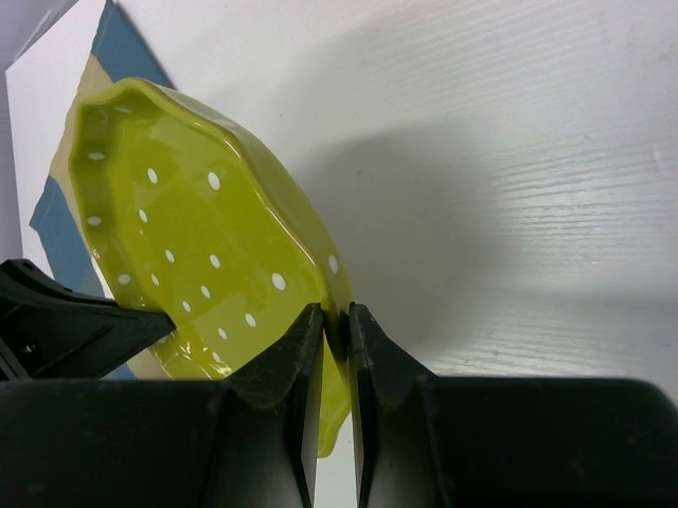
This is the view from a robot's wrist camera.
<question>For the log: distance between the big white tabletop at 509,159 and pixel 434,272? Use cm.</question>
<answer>7.3cm</answer>
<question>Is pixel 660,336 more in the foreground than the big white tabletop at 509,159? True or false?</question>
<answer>true</answer>
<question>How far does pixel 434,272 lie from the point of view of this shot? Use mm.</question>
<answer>240mm</answer>
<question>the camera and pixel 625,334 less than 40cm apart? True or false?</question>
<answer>true</answer>
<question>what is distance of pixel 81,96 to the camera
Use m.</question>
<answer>0.502m</answer>
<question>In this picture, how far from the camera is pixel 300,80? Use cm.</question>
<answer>29.4cm</answer>
